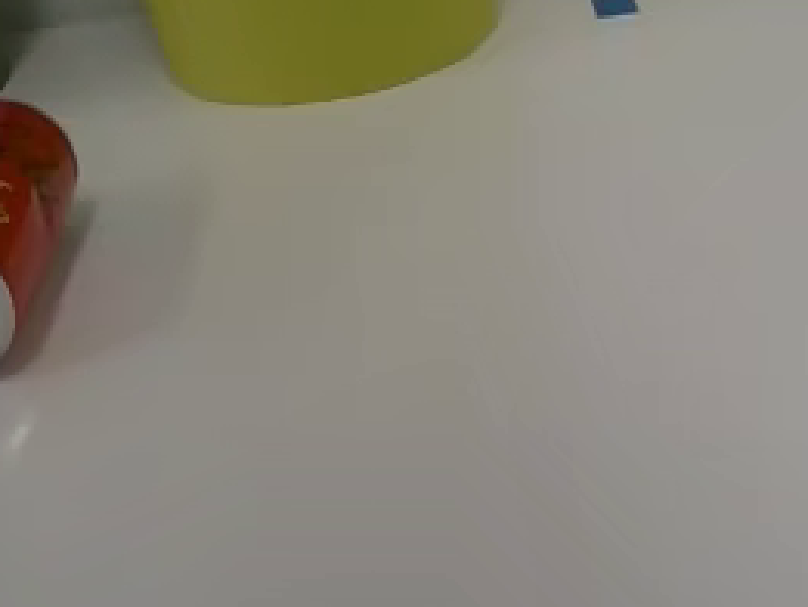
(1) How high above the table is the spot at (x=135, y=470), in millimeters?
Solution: 0 mm.
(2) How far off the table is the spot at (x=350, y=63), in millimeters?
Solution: 15 mm.
